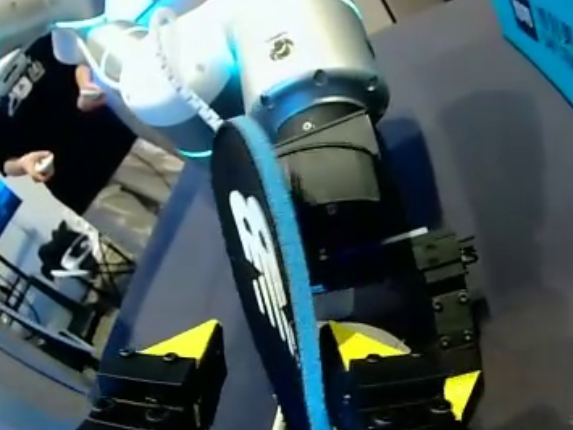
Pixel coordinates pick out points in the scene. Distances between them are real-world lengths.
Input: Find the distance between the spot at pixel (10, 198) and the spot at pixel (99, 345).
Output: about 1278 mm
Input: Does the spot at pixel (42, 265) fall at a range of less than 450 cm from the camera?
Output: yes
